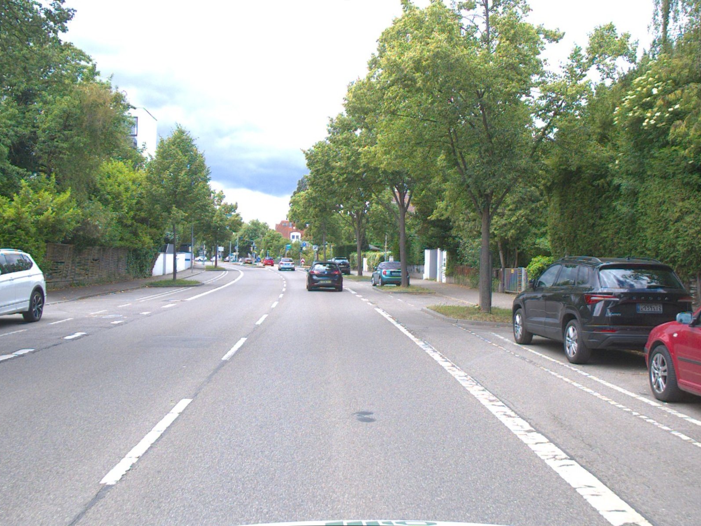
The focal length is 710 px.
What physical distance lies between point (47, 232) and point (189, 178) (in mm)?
14284

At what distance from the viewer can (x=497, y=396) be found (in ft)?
26.9

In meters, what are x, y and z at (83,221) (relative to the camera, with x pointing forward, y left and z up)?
(28.73, 10.87, 1.63)

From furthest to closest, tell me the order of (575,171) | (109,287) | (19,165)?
(109,287), (19,165), (575,171)

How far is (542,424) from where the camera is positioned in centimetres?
682

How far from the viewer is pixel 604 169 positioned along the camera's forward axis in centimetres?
1931

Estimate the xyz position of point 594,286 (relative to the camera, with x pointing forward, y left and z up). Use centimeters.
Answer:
(1087, -374, -33)

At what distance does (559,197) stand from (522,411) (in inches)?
647

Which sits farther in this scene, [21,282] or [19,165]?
[19,165]

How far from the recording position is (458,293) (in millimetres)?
32805

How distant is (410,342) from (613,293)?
13.7ft

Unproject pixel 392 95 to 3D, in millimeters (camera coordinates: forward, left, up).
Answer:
(17129, -1027, 3857)

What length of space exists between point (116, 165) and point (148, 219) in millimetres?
7867

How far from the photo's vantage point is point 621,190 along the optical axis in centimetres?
1893

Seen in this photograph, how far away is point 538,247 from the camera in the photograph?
31229 mm

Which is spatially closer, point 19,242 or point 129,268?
point 19,242

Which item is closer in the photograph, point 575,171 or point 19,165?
point 575,171

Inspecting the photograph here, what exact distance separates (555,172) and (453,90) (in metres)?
4.74

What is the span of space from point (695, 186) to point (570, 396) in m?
8.02

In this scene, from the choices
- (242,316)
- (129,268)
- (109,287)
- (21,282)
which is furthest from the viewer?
(129,268)

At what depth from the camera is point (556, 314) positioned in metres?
12.1

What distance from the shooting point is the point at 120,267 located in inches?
1519

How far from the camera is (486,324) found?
1743 centimetres
